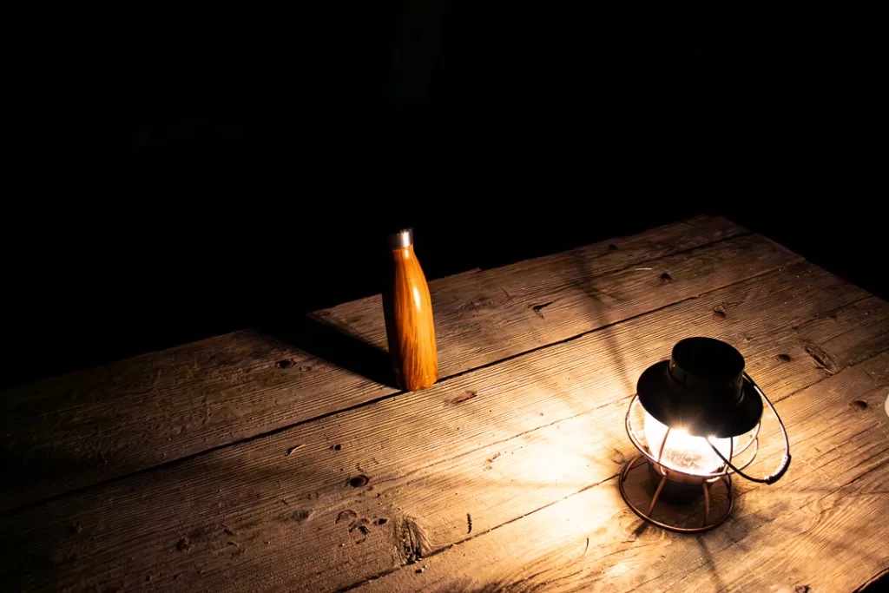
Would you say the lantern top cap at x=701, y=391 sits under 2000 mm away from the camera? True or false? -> true
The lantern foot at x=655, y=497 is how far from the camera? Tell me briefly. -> Maybe 1055 mm.
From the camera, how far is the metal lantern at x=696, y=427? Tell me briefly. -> Approximately 928 mm.
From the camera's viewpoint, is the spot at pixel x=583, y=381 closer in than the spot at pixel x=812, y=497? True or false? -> false
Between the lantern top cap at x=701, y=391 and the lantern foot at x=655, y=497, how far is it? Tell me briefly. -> Around 197 mm, point to point.
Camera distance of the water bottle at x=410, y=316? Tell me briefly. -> 1163 mm.
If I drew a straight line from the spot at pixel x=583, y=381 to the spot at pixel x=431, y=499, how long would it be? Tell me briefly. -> Straight line: 313 mm.
